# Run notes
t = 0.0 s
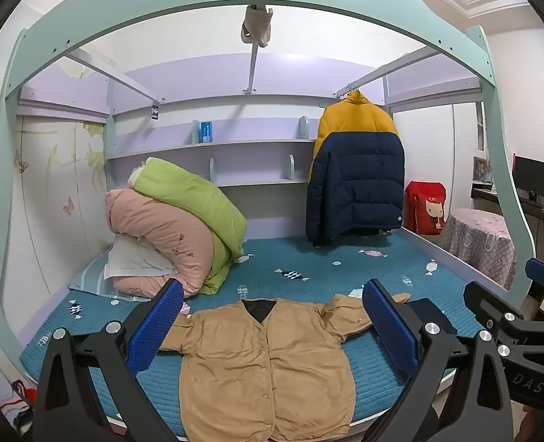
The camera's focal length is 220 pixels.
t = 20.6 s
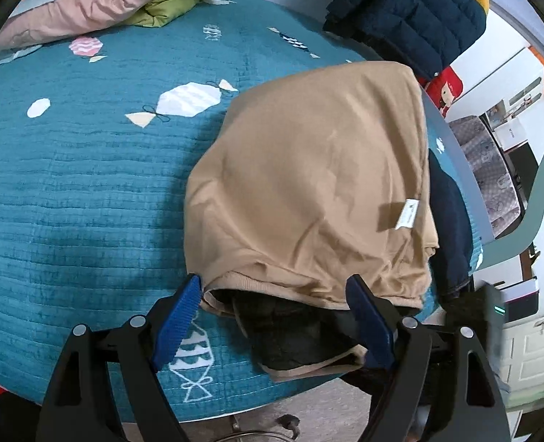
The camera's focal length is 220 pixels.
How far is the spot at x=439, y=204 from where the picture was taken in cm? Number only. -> 36.0
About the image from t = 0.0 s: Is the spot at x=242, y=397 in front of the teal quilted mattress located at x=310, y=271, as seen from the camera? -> Yes.
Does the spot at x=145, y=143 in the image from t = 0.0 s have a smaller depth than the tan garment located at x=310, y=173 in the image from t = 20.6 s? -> No.
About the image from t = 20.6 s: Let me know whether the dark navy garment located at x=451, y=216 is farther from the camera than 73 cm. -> No.
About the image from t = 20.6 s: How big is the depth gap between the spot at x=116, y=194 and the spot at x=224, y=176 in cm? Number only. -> 2.6
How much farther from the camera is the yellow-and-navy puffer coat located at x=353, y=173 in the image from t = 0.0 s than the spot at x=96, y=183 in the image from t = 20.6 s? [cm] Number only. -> 93.8
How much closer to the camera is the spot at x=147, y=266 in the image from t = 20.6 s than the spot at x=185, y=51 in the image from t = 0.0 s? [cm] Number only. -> 87.6
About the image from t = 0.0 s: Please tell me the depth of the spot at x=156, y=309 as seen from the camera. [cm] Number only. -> 8.6
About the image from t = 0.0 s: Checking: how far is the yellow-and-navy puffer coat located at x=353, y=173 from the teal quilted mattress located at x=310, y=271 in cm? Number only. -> 55.7
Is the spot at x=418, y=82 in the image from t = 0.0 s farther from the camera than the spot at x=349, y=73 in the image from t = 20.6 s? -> Yes.
